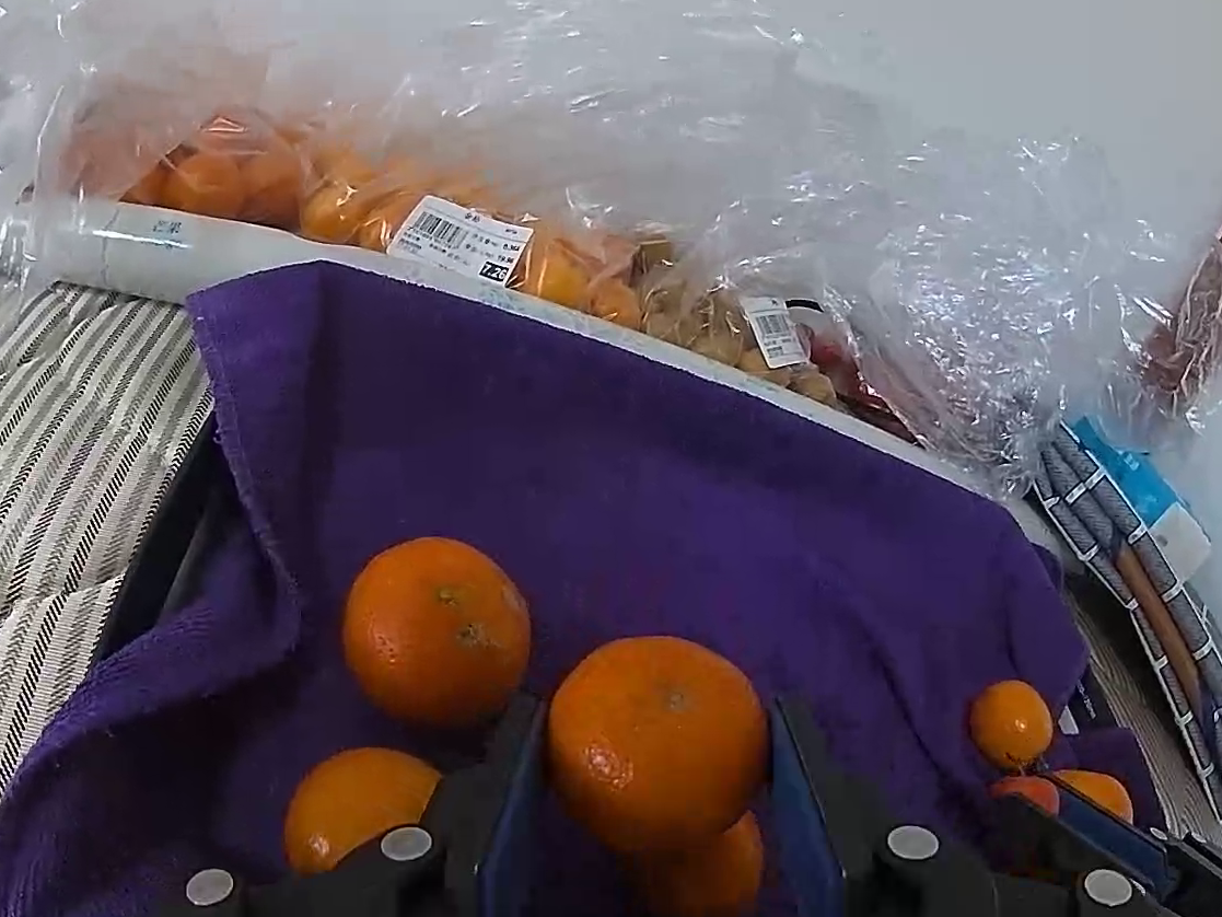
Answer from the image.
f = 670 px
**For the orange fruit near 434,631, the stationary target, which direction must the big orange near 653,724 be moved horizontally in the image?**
left

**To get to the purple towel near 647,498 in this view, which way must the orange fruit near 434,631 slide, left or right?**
right

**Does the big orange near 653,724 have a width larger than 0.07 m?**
no

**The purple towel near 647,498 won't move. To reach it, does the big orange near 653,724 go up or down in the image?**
up

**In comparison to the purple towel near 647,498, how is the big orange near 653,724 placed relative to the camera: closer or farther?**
closer

